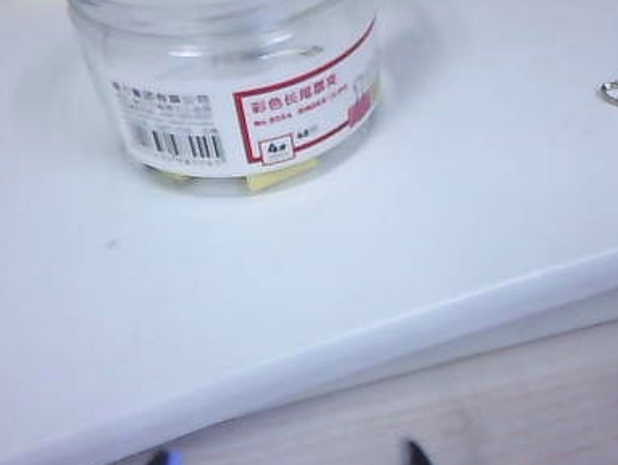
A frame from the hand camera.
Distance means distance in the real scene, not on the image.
Between pixel (91, 383) and pixel (333, 252), how far is it? Answer: 2.9 inches.
How far from pixel (425, 396) is pixel (108, 314)? Answer: 4.1 inches.
depth from camera for pixel (425, 396) Answer: 9.6 inches.
Depth reading at pixel (91, 383)? Answer: 7.9 inches.
